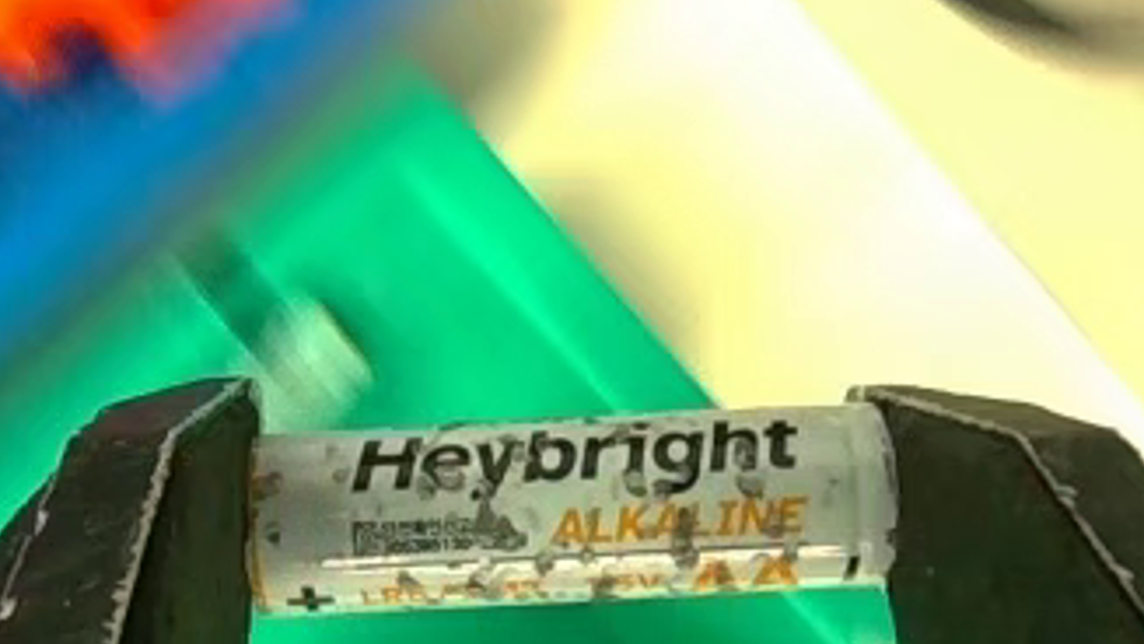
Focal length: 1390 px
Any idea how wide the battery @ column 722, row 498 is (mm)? about 13 mm
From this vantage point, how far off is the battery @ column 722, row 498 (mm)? about 102 mm
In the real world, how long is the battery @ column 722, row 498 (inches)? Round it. about 2 in
